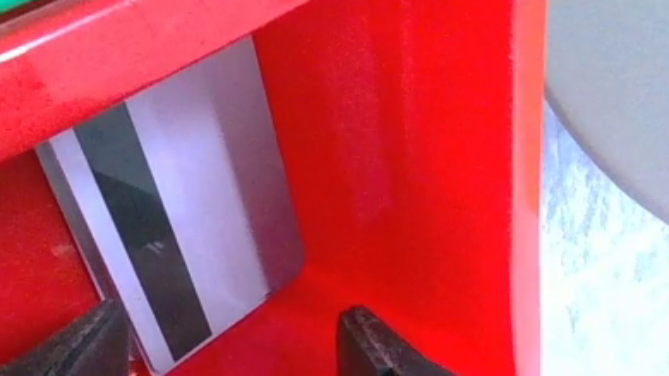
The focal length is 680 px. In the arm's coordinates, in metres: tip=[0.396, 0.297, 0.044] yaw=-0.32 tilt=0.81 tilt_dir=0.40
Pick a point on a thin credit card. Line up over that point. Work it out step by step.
Thin credit card: pixel (167, 182)
Going straight down, the gripper lands at: (182, 271)
Error right in the picture ≈ -0.002 m
Error up in the picture ≈ 0.023 m
Picture right, in the arm's axes = (cos(yaw), sin(yaw)) = (cos(-0.32), sin(-0.32)) = (0.949, -0.315)
Picture up, in the arm's axes = (-sin(yaw), cos(yaw)) = (0.315, 0.949)
Move = error right · picture right + error up · picture up = -0.002 · (0.949, -0.315) + 0.023 · (0.315, 0.949) = (0.005, 0.022) m
Target = tip + move = (0.396, 0.297) + (0.005, 0.022) = (0.401, 0.319) m
Length of the move = √(0.005² + 0.022²) = 0.023 m
Lined up already (within 0.02 m)? 0.023 ≥ 0.02, so no
